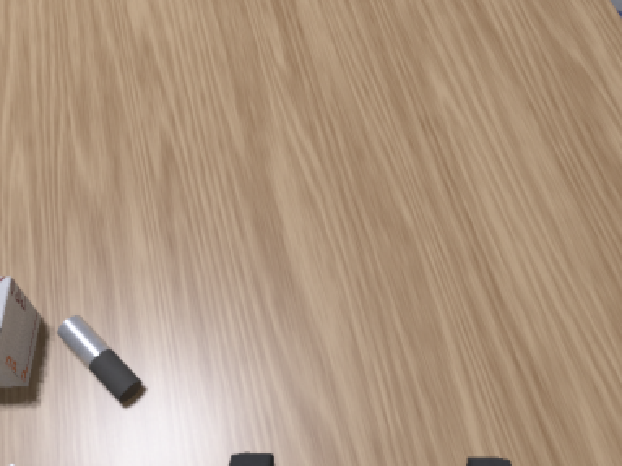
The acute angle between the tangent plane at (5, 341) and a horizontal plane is 89 deg.
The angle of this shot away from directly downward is 28 deg.
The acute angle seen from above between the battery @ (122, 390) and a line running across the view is 44 deg.
